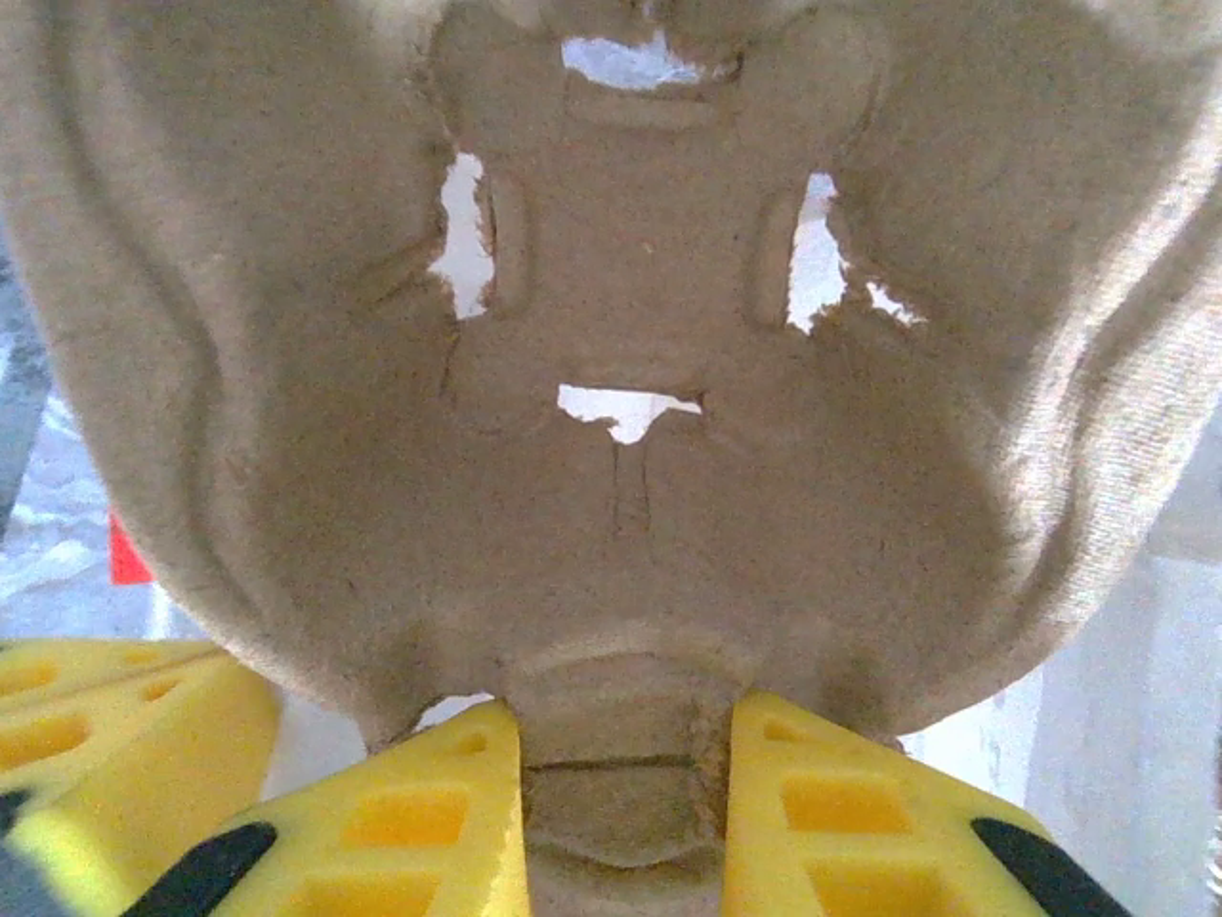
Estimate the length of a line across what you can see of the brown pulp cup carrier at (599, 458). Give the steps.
Physical size ≈ 10.4 cm
Opposite edges: (94, 458), (1186, 458)
Size in the image = 1186 − 94 = 1092 px
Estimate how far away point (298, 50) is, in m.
0.068
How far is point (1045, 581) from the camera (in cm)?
7.9
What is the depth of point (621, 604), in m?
0.088
